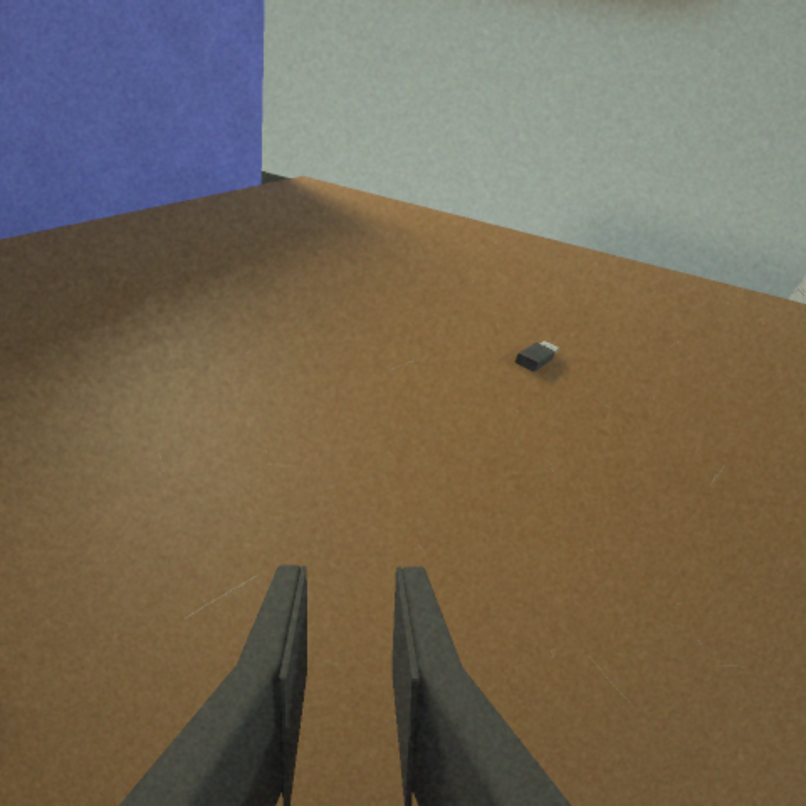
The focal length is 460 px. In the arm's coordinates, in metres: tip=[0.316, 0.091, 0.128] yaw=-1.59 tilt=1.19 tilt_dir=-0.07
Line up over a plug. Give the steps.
Plug: at (536, 355)
Where the gripper would land if it went straight down: (319, 745)
Gap right in the picture ~ 0.136 m
Gap up in the picture ~ 0.236 m
Picture right, in the arm's axes = (cos(yaw), sin(yaw)) = (cos(-1.59), sin(-1.59)) = (-0.019, -1.000)
Picture up, in the arm's axes = (-sin(yaw), cos(yaw)) = (1.000, -0.019)
Move = gap right * picture right + gap up * picture up = 0.136 * (-0.019, -1.000) + 0.236 * (1.000, -0.019) = (0.233, -0.140) m
New position = tip + move = (0.316, 0.091) + (0.233, -0.140) = (0.549, -0.049) m
Distance to move = sqrt(0.233**2 + (-0.140)**2) = 0.272 m
Lined up already (within 0.02 m)? 0.272 >= 0.02, so no
